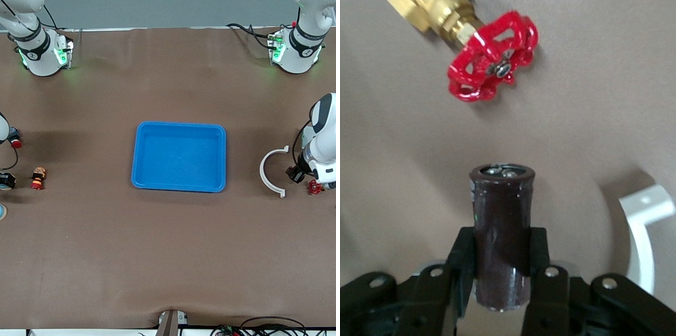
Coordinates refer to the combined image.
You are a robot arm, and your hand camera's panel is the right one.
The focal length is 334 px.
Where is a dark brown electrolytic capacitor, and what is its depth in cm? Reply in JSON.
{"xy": [501, 237], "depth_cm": 14.7}
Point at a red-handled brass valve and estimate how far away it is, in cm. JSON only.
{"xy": [490, 56], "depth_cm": 14.2}
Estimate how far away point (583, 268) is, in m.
0.21
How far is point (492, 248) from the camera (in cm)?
14.8
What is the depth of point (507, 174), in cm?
15.5
